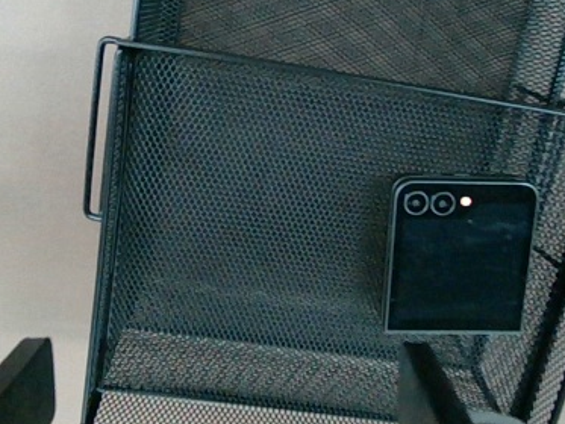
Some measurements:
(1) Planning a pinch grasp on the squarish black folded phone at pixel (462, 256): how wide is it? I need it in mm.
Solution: Close to 72 millimetres.
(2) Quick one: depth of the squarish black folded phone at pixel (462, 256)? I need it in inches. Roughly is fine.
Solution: Somewhere near 12 inches.
